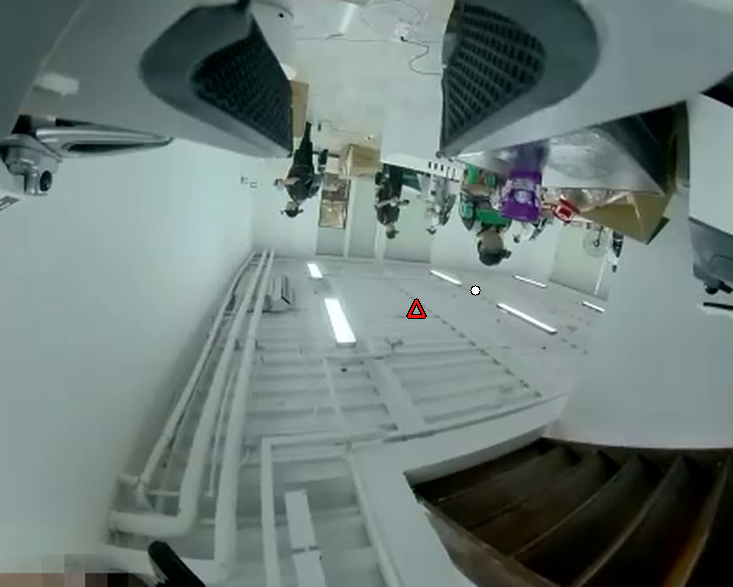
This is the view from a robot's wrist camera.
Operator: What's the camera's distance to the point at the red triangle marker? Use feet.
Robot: 14.6
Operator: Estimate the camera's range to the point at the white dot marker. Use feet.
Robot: 17.0
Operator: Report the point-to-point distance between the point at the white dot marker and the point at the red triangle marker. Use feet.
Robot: 5.2
